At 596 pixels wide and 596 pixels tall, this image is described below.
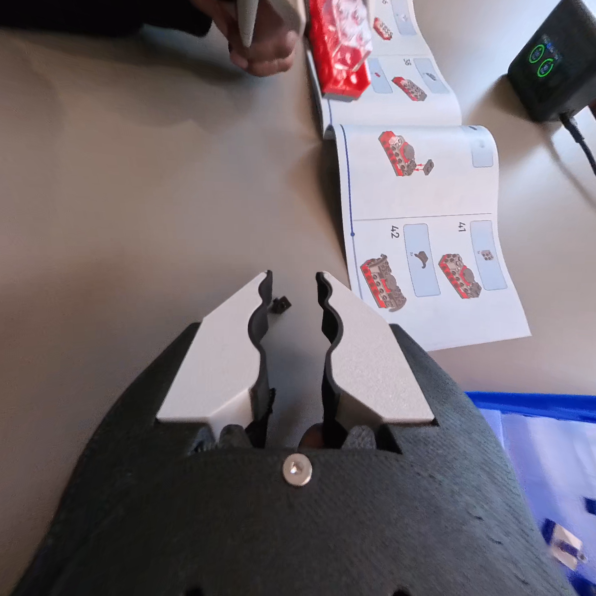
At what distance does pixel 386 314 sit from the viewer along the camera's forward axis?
0.573ft

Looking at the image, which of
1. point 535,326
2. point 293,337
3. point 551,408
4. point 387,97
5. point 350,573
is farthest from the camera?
point 387,97

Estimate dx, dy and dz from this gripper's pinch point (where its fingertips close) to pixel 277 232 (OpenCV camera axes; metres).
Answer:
(-0.014, -0.033, 0.030)

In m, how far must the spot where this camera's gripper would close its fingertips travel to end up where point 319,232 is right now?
0.05

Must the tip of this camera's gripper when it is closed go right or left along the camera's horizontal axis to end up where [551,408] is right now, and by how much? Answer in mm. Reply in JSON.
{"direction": "right", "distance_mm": 90}

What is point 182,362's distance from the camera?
7.8cm

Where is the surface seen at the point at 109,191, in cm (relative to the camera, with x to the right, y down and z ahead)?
(-13.3, -7.5, 17.6)

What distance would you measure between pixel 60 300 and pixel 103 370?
52mm

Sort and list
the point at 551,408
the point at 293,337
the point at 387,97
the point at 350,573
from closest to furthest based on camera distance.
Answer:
the point at 350,573 → the point at 551,408 → the point at 293,337 → the point at 387,97

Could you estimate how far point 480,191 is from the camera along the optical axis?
0.638ft

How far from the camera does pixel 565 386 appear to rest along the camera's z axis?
0.578ft

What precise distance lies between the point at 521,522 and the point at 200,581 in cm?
5.8

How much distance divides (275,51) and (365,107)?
8.3 centimetres

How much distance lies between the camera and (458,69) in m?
0.26

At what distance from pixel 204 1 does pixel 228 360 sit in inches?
9.90

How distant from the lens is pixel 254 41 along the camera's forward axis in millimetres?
170

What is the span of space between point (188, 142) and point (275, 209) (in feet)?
0.29

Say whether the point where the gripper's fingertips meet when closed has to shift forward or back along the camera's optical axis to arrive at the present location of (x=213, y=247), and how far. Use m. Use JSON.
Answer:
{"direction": "forward", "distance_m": 0.021}

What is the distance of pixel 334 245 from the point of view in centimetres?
18.5

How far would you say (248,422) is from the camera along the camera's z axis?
0.07 m

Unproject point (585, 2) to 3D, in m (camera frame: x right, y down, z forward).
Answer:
(0.233, -0.240, 0.203)

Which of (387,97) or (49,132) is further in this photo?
(387,97)

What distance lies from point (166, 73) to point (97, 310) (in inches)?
8.11

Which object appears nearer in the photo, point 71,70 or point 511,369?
point 511,369

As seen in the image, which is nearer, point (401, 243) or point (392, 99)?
point (401, 243)

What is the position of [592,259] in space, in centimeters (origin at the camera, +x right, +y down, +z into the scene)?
(24.7, -3.3, 21.0)

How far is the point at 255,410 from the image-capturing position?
72mm
